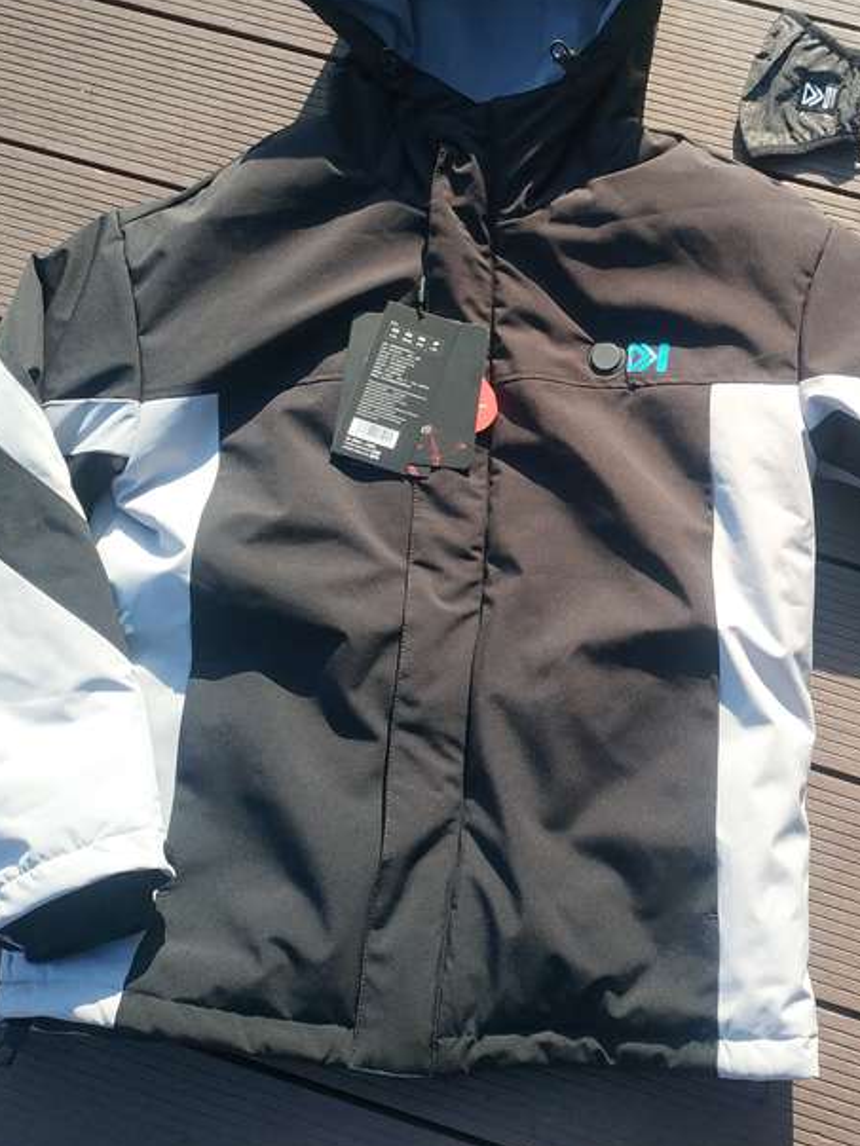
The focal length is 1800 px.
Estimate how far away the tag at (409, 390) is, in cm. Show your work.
Endpoints: (425, 311), (394, 474)
Real size ≈ 11.5 cm
Size in the image = sqrt((425 - 394)^2 + (474 - 311)^2) = 166 px
Depth = focal length * real size / size in the image = 1800 * 11.5 / 166 = 124.7 cm
